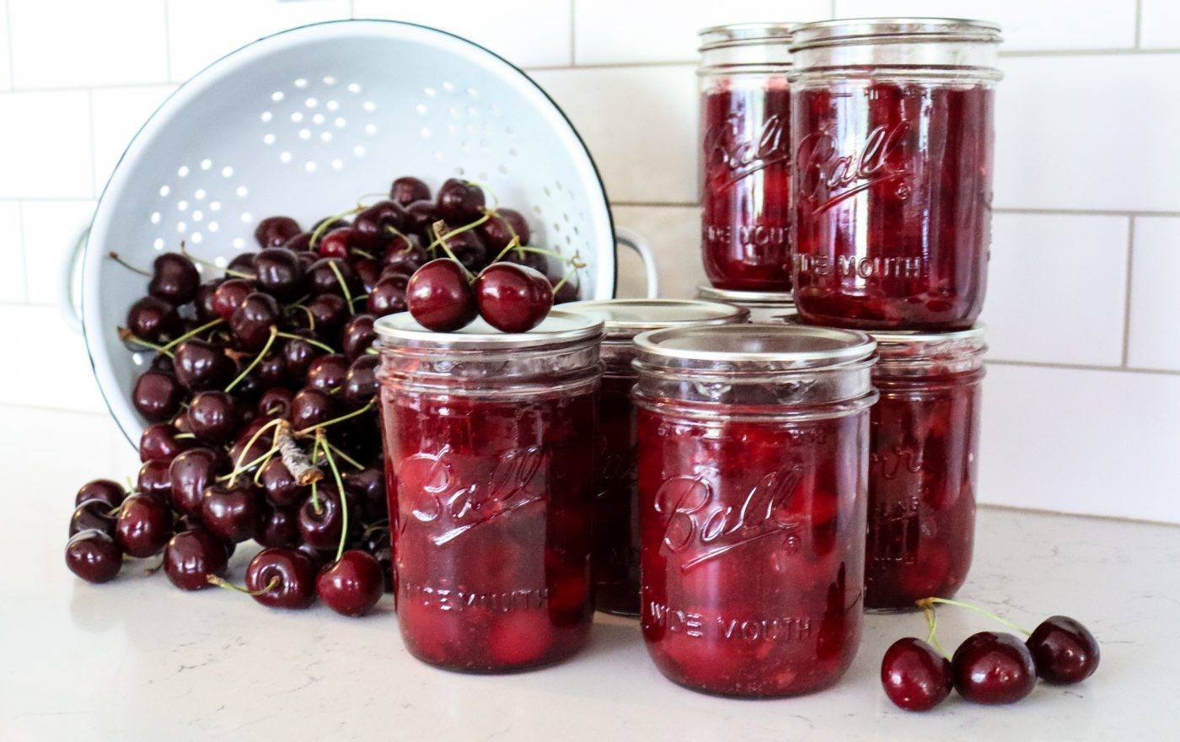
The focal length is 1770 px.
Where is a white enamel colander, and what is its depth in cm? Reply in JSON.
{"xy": [332, 157], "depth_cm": 89.9}
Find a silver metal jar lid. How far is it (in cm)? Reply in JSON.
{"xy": [753, 346], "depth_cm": 60.9}
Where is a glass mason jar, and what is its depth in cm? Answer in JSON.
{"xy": [752, 505], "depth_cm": 59.4}
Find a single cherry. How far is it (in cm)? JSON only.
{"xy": [993, 668], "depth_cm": 60.5}
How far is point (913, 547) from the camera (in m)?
0.67
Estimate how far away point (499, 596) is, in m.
0.62
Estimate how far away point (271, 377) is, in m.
0.79
